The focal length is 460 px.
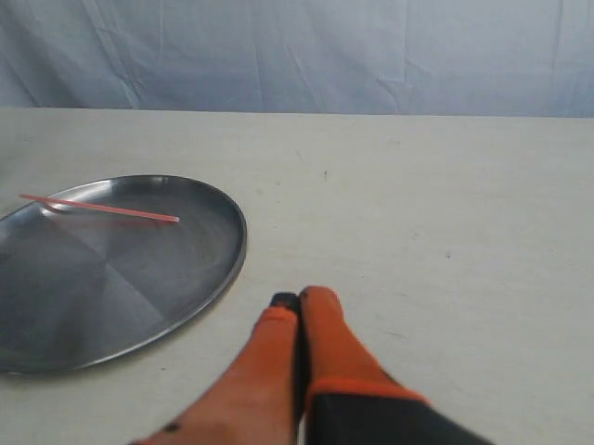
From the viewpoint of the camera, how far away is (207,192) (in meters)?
0.466

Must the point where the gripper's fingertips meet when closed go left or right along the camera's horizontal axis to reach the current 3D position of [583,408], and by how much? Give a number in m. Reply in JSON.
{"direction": "right", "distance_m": 0.163}

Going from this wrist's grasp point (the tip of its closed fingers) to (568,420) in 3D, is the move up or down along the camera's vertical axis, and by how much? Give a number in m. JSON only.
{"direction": "down", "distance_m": 0.088}

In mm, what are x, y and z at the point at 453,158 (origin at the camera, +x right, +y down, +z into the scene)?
(179, -51, 521)

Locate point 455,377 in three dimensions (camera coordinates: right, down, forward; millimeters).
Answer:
(99, 108, 286)

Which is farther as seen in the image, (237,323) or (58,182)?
(58,182)

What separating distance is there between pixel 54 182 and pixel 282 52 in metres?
0.388

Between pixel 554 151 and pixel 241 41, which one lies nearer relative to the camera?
pixel 554 151

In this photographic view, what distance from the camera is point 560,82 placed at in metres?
0.657

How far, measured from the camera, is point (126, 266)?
0.396 meters

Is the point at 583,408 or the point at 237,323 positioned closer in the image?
the point at 583,408

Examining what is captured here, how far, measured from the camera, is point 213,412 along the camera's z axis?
6.7cm

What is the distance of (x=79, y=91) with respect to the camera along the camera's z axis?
83.8 cm

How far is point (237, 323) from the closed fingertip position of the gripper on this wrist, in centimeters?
22.7

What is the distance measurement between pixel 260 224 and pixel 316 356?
35.5 cm

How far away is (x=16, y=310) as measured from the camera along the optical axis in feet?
1.186

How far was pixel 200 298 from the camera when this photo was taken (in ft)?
1.162

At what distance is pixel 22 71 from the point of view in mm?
841

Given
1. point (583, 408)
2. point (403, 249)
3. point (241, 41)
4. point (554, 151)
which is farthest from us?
point (241, 41)

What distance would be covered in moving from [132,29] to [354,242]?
57.0cm

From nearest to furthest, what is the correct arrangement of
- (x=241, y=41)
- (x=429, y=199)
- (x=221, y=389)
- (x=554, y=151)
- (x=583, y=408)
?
(x=221, y=389) → (x=583, y=408) → (x=429, y=199) → (x=554, y=151) → (x=241, y=41)

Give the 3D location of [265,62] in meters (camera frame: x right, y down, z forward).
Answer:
(-0.048, -0.229, 0.742)

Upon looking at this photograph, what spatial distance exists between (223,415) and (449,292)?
310mm

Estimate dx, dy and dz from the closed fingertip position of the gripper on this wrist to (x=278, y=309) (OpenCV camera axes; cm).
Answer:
(-0.5, -1.0, -1.7)

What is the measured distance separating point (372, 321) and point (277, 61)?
52.2cm

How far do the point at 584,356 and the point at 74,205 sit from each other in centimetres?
45.7

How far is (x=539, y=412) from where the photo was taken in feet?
0.865
